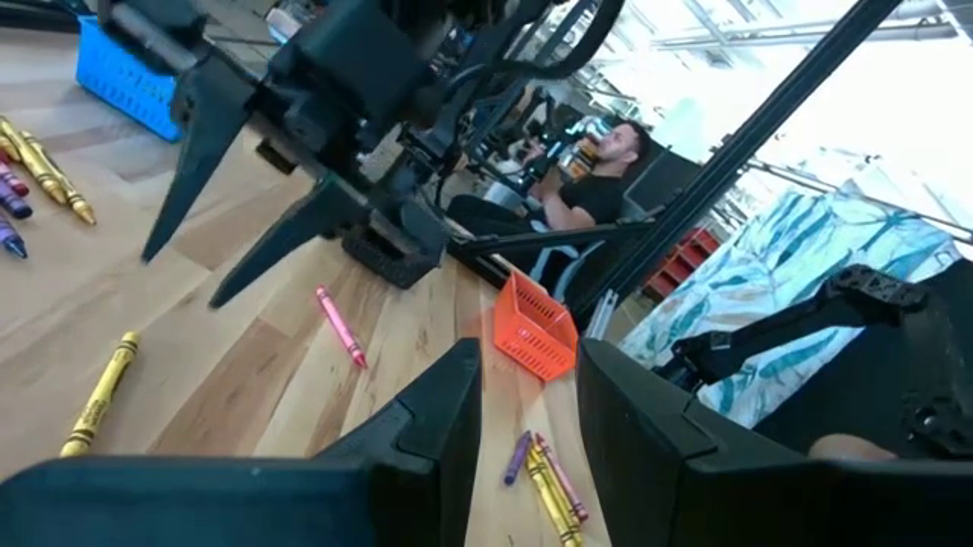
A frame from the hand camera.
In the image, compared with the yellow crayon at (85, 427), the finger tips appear higher.
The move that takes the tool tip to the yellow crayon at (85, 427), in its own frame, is 0.20 m to the left, 0.09 m down and 0.09 m forward.
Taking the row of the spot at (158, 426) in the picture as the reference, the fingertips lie above it.
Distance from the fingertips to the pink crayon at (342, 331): 0.34 m.
